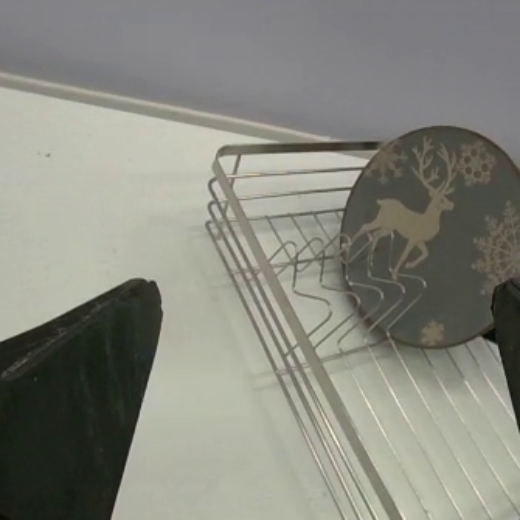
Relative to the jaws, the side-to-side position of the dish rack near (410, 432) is 61 mm to the right.
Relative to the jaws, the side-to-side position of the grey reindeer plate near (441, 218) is 94 mm to the right.
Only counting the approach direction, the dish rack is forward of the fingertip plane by 117 mm.
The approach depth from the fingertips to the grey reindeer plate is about 286 mm.
